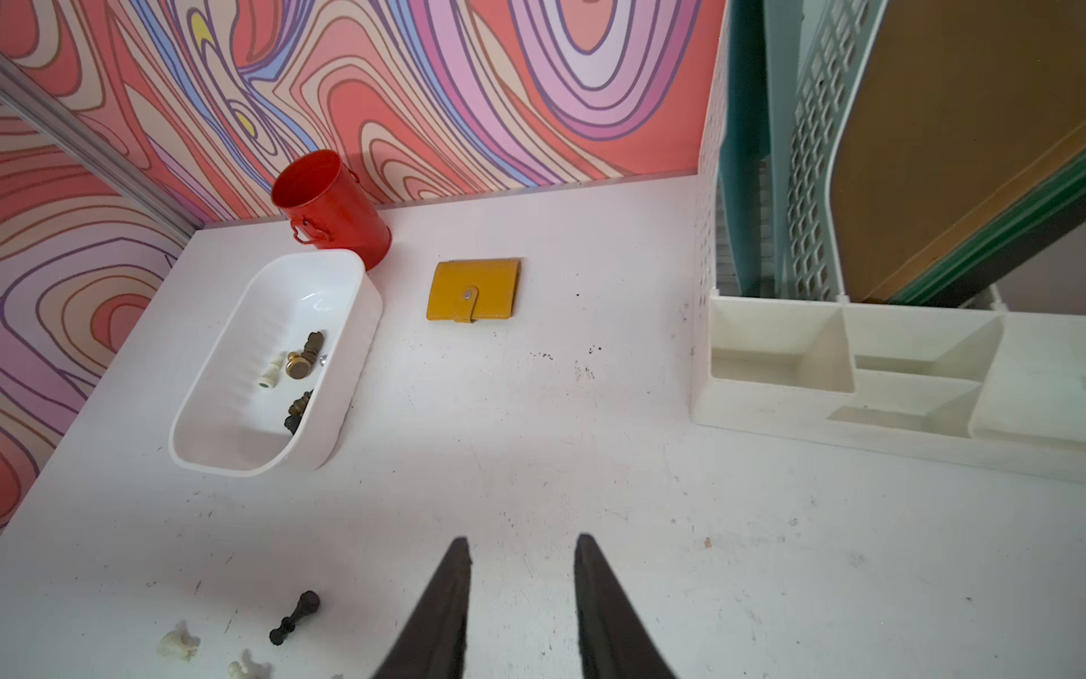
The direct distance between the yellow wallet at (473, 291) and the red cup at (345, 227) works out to 18.3 cm.
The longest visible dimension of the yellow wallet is 10.6 cm.
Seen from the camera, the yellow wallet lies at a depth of 44.3 cm.
